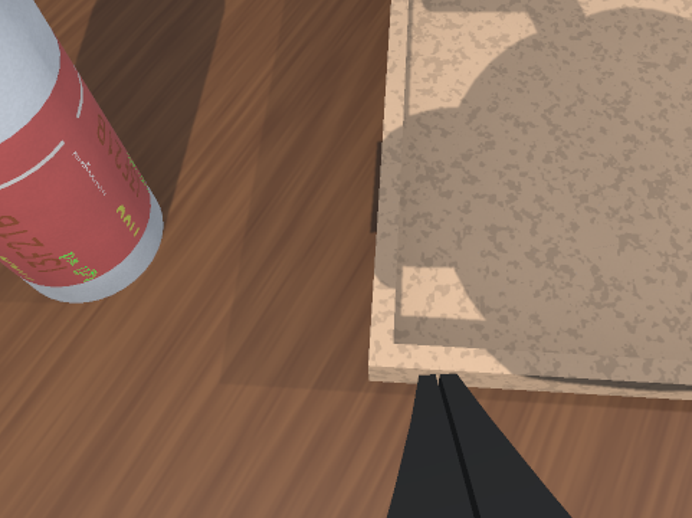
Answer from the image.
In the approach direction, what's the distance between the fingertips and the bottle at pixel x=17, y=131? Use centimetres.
I'd say 5.7 centimetres.
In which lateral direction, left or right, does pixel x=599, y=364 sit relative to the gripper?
It's right for pixel x=599, y=364.
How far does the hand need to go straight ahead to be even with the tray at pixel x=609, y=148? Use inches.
About 5.8 inches.
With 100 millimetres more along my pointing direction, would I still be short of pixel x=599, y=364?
no
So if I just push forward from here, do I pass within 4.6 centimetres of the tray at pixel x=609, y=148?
no
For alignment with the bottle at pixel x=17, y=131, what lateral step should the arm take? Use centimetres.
My estimate is 8.8 centimetres to the left.
